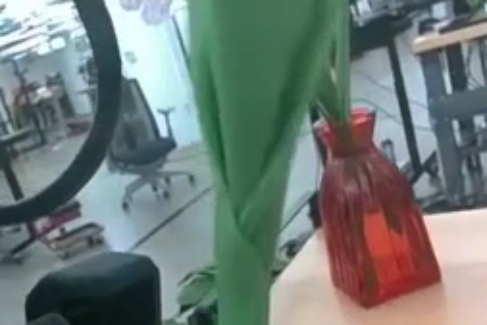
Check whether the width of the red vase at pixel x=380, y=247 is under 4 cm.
No.
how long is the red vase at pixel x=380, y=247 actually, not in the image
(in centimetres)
9.8 cm.
